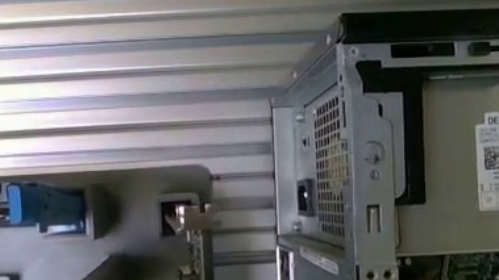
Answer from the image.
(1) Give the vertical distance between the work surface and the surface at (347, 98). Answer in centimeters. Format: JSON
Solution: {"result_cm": 16.6}
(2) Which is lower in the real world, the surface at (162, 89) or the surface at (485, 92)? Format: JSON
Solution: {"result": "surface at (162, 89)"}
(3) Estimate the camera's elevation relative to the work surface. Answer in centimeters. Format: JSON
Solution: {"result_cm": 37.7}
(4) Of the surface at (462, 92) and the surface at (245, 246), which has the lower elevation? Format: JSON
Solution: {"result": "surface at (245, 246)"}
